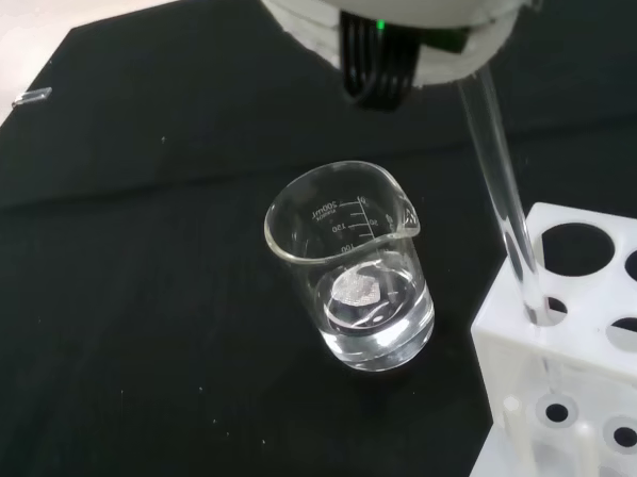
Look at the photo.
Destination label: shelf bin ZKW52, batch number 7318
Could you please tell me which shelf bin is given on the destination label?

The shelf bin on the label is ZKW52.

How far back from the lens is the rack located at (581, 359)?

231 mm

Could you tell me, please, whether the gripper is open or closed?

I can't tell, because no gripper fingers are clearly visible in the photo.

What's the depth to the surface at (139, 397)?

393 mm

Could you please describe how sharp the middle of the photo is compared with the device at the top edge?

Middle fairly sharp, device blurry

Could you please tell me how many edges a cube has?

Twelve edges

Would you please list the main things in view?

Beaker with clear liquid, white rack, clear glass tube, dark tabletop, part of a white device

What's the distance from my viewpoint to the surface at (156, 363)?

407 mm

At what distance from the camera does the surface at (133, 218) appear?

518 mm

